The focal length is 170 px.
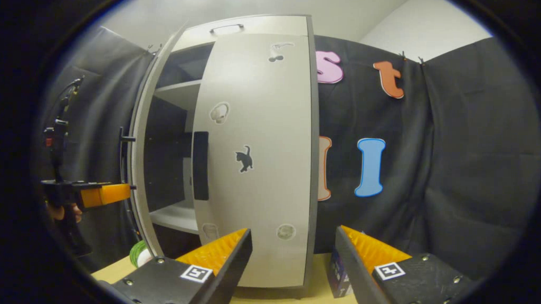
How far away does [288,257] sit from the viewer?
33.4 centimetres

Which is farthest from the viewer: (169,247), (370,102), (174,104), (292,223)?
(370,102)

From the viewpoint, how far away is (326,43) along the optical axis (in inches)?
26.13

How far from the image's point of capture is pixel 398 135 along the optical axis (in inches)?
23.52

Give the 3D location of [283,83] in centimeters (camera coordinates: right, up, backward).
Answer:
(2.5, 17.8, -35.2)

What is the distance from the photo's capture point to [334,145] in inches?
25.65

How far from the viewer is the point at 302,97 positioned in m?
0.346

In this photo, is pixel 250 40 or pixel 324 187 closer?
pixel 250 40

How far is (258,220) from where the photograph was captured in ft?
1.120

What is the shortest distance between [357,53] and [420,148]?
0.629 m

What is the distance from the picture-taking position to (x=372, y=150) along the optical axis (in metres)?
0.623

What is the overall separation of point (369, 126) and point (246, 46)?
23.20 inches

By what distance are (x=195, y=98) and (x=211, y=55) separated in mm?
185

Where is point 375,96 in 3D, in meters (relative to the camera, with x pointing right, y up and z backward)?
(0.463, 0.296, -0.613)

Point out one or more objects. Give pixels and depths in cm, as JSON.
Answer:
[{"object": "cabinet", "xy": [254, 151], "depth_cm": 34.9}, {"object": "small blue box", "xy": [338, 277], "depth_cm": 37.4}]

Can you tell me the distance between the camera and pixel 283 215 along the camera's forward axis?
0.339m

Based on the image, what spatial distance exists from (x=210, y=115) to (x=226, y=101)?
0.167 ft

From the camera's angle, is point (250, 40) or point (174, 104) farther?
point (174, 104)
